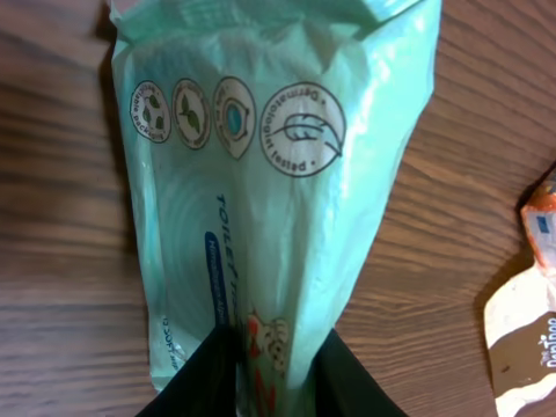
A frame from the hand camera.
For the spot at pixel (513,339) versus the spot at pixel (456,108), the deeper object is the spot at pixel (513,339).
In this image, the depth of the spot at pixel (224,363) is roughly 7.5 cm.
Of the spot at pixel (189,148) and the spot at pixel (287,48), nearest the camera position is the spot at pixel (287,48).
Seen from the camera, the spot at pixel (291,356) lies at a depth of 7.2 cm.
The camera depth at the spot at pixel (172,21) is 8.2 cm.
The estimated distance from the spot at pixel (172,21) to the spot at pixel (189,148) is 2.8 cm.
